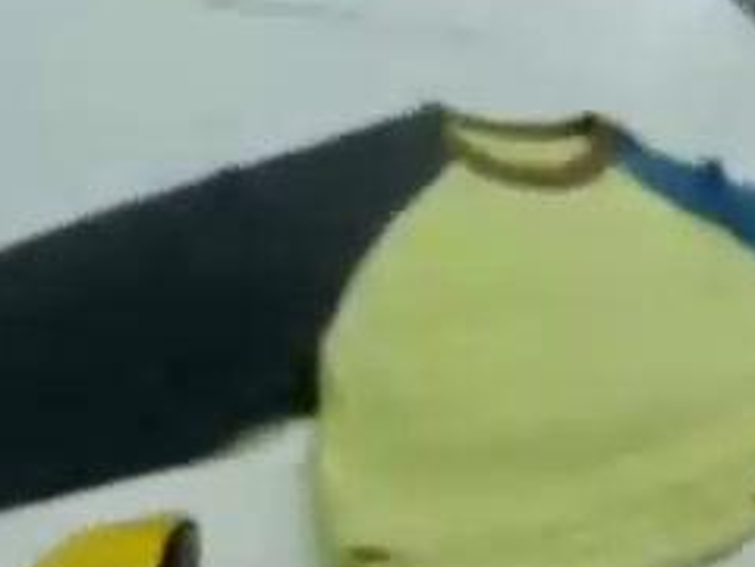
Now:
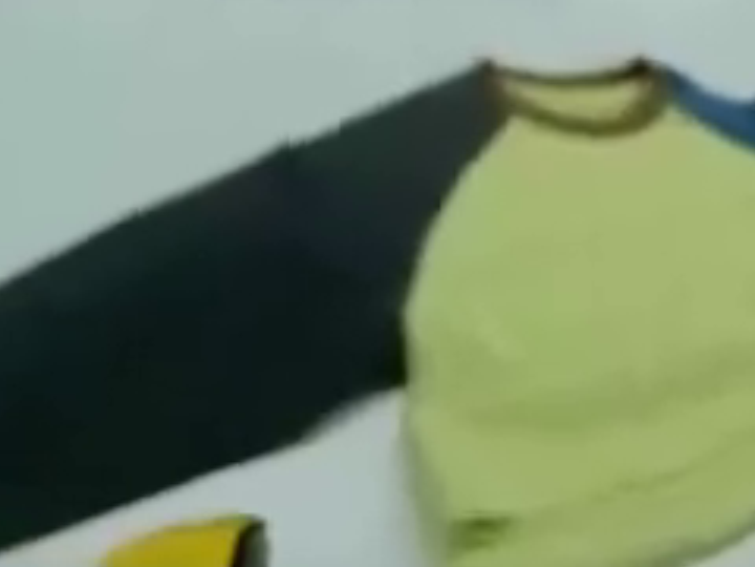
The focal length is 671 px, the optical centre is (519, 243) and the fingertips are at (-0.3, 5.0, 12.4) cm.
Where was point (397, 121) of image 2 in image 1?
[342, 155]
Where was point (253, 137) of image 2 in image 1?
[203, 155]
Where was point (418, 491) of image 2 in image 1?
[318, 517]
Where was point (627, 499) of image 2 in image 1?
[524, 545]
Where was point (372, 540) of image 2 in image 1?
[271, 557]
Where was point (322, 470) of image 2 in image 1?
[229, 486]
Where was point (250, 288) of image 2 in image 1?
[179, 304]
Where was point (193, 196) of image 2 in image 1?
[138, 208]
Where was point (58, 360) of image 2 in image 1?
out of view
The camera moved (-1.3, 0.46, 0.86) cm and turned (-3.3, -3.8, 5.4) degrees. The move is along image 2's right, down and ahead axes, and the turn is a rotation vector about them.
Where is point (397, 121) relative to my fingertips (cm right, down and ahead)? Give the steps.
Same point in image 1: (342, 155)
Lens distortion: too large to triangulate
Depth by eye: about 35.7 cm
Right of the camera: about -6.6 cm
Down from the camera: about -6.6 cm
Offset = (right, down, depth) - fingertips = (-6.6, -6.6, 35.7) - (-0.3, 5.0, 12.4) = (-6.3, -11.6, 23.3) cm
Between the fingers? no
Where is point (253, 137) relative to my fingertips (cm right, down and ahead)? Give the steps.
Same point in image 1: (203, 155)
Lens distortion: too large to triangulate
Depth by eye: about 32.0 cm
Right of the camera: about -13.6 cm
Down from the camera: about -5.4 cm
Offset = (right, down, depth) - fingertips = (-13.6, -5.4, 32.0) - (-0.3, 5.0, 12.4) = (-13.3, -10.4, 19.6) cm
Between the fingers? no
